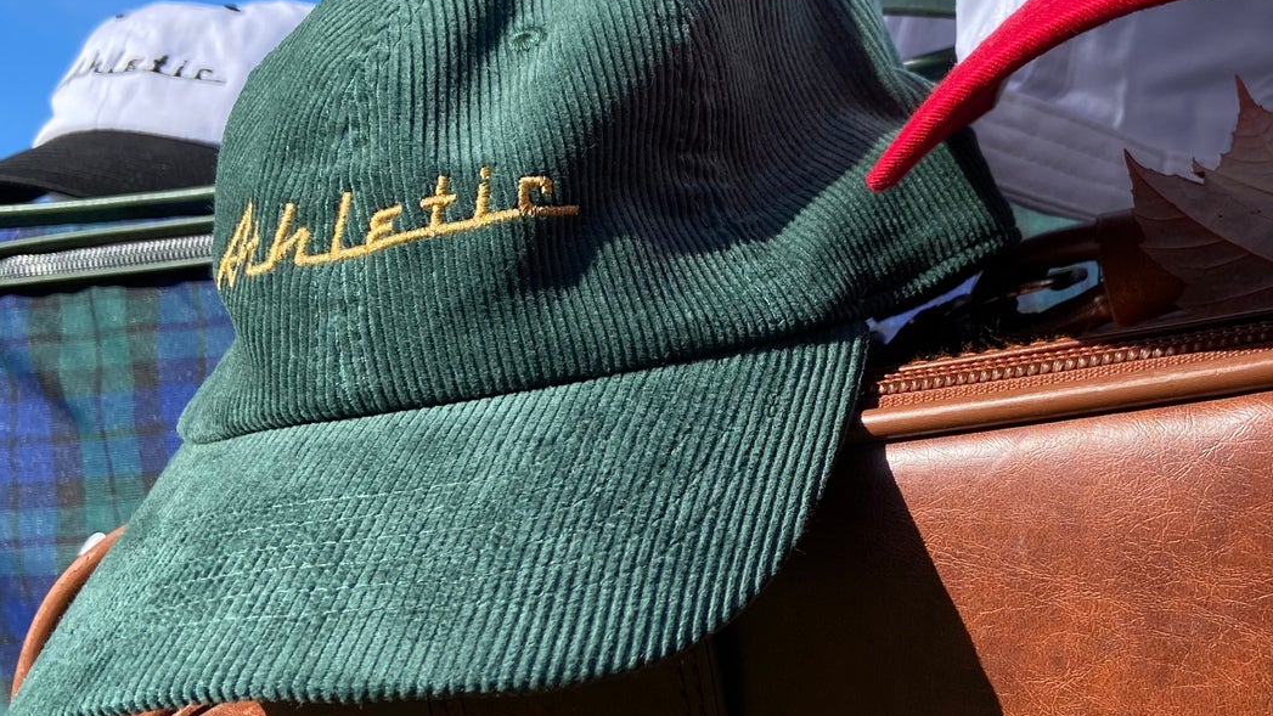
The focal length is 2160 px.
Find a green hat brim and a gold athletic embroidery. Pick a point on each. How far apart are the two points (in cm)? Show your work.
Green hat brim: at (458, 541), depth ≈ 44.6 cm
Gold athletic embroidery: at (378, 225), depth ≈ 47.3 cm
Difference across the image ≈ 7.1 cm
Depth difference = 47.3 - 44.6 = 2.7 cm
Total distance = √(difference across the image² + depth difference²) = √(7.1² + 2.7²) = 7.6 cm
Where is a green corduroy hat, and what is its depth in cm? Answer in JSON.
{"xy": [523, 313], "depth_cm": 46.4}
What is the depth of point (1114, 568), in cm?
44.1
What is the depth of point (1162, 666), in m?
0.437
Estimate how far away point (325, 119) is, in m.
0.489
